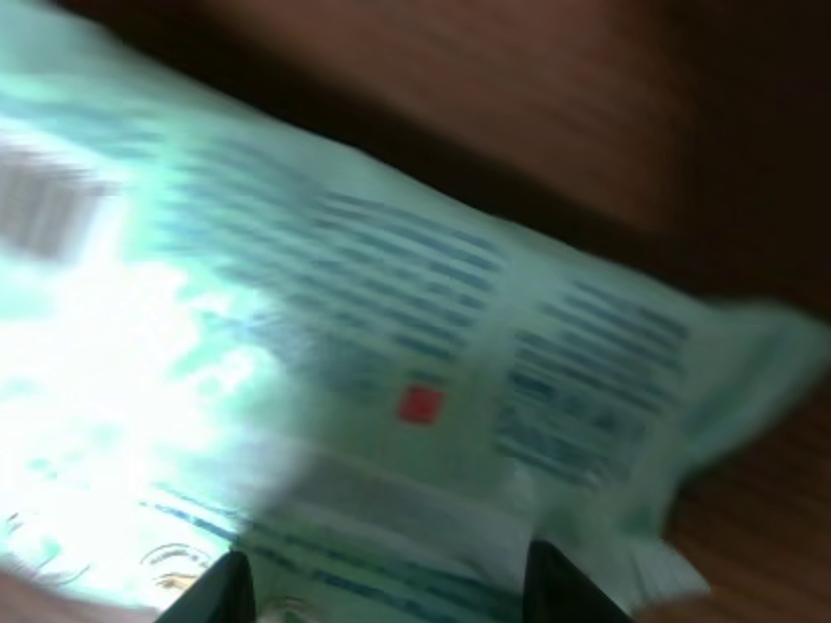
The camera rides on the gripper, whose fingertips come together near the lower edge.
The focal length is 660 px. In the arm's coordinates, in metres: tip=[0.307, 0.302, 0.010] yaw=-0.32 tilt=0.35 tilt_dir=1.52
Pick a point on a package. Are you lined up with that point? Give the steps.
Package: pixel (190, 346)
Spot straight below the gripper: (379, 594)
Gap right in the image ≈ -0.027 m
Gap up in the image ≈ 0.037 m
Image right, in the arm's axes = (cos(yaw), sin(yaw)) = (cos(-0.32), sin(-0.32)) = (0.949, -0.315)
Image up, in the arm's axes = (-sin(yaw), cos(yaw)) = (0.315, 0.949)
Move = gap right × image right + gap up × image up = -0.027 × (0.949, -0.315) + 0.037 × (0.315, 0.949) = (-0.014, 0.044) m
Goal = tip + move = (0.307, 0.302) + (-0.014, 0.044) = (0.293, 0.346) m
Distance to move = √((-0.014)² + 0.044²) = 0.046 m
Lined up (within 0.02 m)? 0.046 ≥ 0.02, so no
